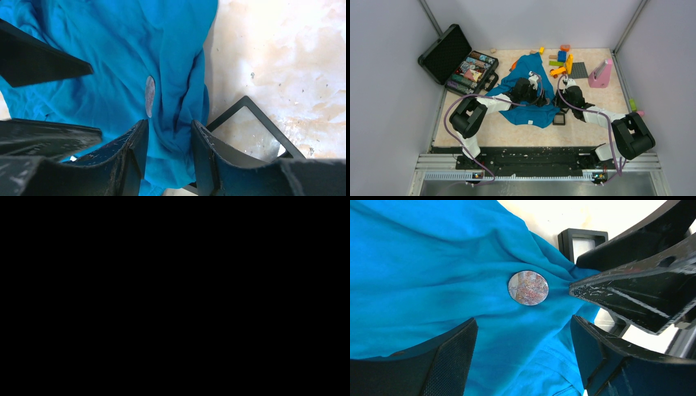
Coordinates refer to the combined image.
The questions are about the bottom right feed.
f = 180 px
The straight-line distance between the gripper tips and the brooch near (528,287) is 2 inches.
